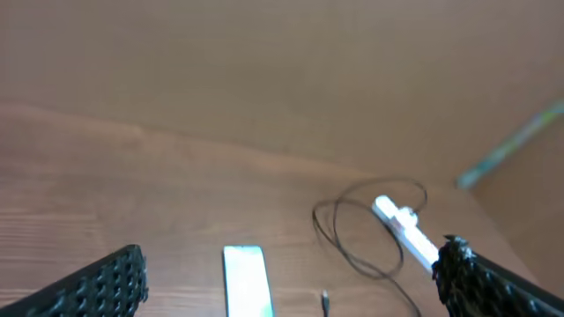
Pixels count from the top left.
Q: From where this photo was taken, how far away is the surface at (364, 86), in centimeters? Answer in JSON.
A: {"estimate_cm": 68.9}
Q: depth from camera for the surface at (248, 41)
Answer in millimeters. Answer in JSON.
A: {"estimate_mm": 564}
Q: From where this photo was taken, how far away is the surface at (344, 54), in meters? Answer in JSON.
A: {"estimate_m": 0.620}
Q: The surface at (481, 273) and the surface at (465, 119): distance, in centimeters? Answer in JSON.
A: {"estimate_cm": 90.7}
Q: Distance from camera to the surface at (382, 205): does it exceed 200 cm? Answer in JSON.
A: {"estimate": false}
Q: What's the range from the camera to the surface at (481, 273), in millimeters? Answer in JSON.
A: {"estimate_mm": 74}
